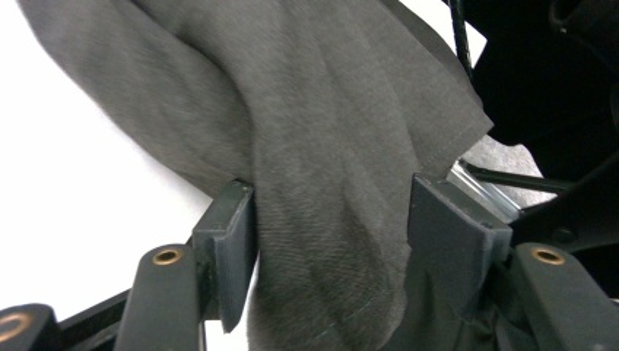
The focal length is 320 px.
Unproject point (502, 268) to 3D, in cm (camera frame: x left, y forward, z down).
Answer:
(-4.3, 7.0, 2.1)

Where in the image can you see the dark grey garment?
[329, 146]

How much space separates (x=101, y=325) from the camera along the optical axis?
0.200ft

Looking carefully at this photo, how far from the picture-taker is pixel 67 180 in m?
0.16

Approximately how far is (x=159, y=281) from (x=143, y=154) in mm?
142

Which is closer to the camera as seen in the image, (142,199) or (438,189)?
(438,189)

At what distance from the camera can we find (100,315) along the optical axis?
0.06 meters

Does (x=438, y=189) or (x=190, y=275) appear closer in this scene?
(x=190, y=275)

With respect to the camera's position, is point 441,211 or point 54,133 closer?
point 441,211

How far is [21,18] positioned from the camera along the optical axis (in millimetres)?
182

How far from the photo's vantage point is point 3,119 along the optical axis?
0.527 ft

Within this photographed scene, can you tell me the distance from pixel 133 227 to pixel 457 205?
0.16m

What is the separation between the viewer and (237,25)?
0.12 m

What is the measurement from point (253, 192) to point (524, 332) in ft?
0.24

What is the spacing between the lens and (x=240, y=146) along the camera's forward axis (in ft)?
0.43

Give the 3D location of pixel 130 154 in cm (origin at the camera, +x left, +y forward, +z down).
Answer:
(10.1, 17.9, -1.2)

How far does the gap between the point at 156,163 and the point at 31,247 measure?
6.8cm

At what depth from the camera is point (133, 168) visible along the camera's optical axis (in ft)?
0.58
